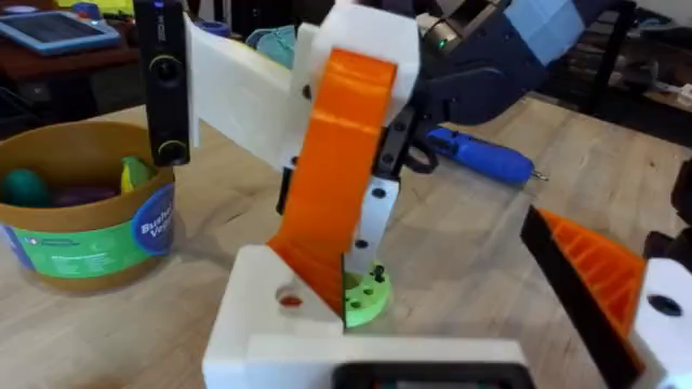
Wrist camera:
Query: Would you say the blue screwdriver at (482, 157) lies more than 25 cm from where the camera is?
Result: yep
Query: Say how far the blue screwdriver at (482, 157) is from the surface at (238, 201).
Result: about 32.7 cm
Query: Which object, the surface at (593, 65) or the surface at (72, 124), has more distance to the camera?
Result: the surface at (593, 65)
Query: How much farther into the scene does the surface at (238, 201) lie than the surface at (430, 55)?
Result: about 20.1 cm
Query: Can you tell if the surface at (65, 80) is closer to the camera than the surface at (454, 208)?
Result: nope
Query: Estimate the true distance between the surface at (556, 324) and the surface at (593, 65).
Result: about 138.1 cm
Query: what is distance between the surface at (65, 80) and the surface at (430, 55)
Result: about 95.9 cm
